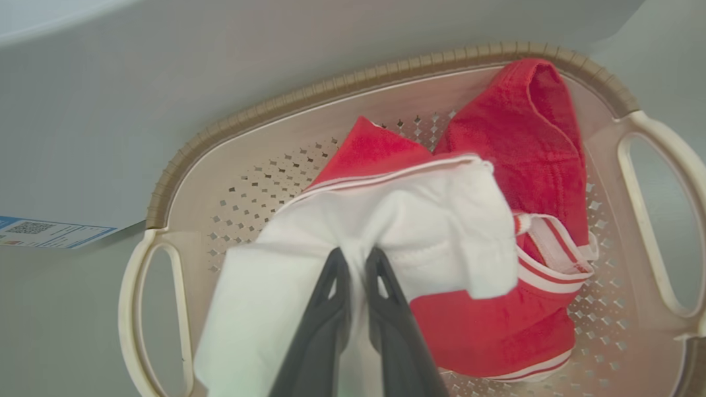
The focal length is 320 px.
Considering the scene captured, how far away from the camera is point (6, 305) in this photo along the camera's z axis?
268 millimetres

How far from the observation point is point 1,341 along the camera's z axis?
26.2 cm

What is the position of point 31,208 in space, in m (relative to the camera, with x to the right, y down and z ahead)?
(-0.197, 0.005, 0.190)

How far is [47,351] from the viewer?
0.861 feet

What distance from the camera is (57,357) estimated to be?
0.262 metres

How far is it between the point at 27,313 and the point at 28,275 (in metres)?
0.034

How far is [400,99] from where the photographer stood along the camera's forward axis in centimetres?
20.3

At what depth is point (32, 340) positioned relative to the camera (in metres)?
0.264

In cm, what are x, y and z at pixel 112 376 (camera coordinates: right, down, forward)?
(-20.9, 15.4, 26.2)

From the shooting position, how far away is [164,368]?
0.255 metres

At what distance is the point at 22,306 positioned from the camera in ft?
0.881

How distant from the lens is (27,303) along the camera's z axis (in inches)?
10.61

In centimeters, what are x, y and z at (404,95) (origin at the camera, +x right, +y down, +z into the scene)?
(3.1, -6.2, 19.8)
